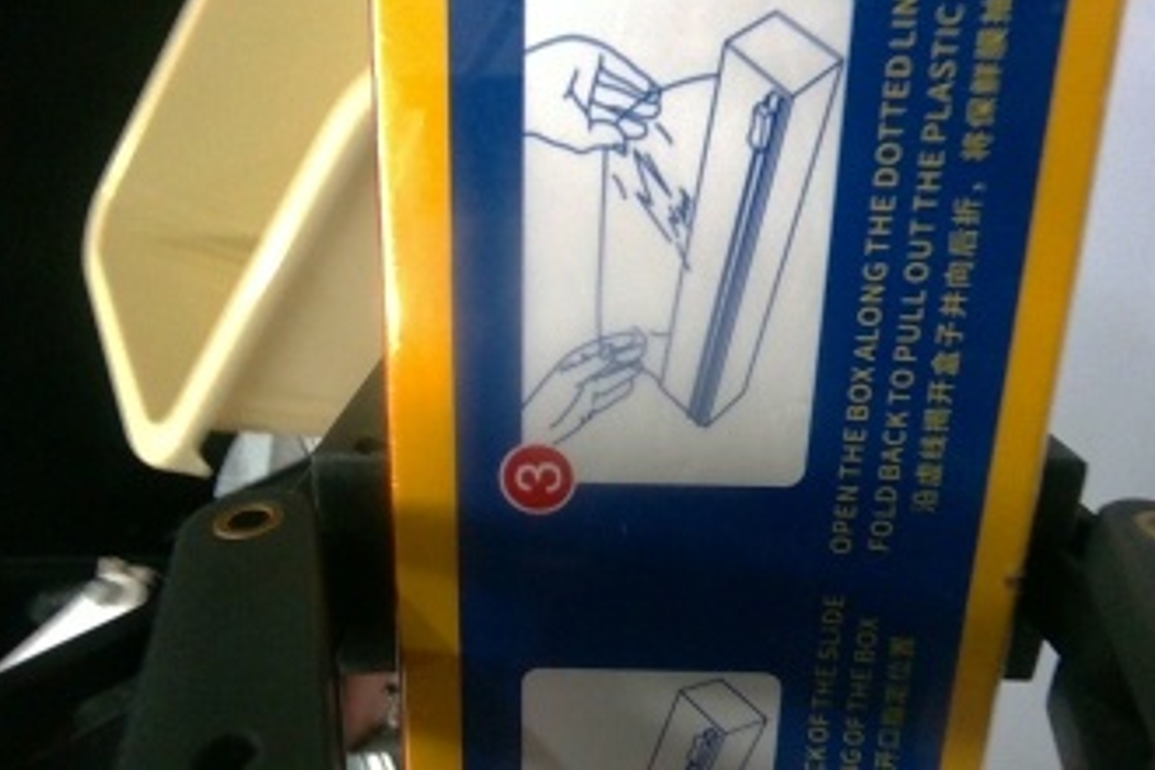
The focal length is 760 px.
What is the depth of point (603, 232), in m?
0.060
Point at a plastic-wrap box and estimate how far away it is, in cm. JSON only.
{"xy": [754, 365], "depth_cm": 6.2}
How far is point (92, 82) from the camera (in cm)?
88.2
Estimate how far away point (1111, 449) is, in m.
0.211
